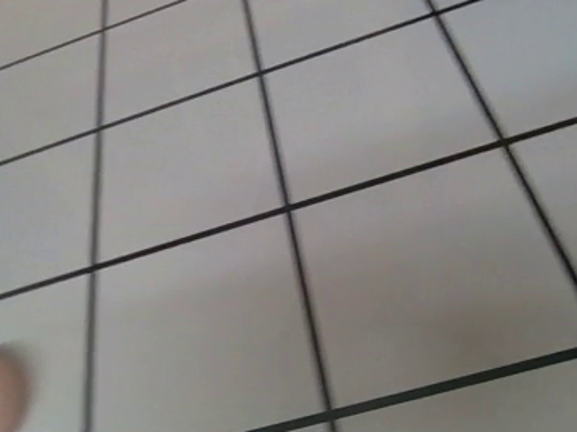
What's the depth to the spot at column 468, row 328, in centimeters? 23.7
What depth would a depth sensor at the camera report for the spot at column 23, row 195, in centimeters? 35.3
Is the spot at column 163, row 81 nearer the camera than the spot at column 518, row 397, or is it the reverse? spot at column 518, row 397
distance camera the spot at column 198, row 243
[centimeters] 29.7
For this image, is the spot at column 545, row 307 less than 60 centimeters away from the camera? yes
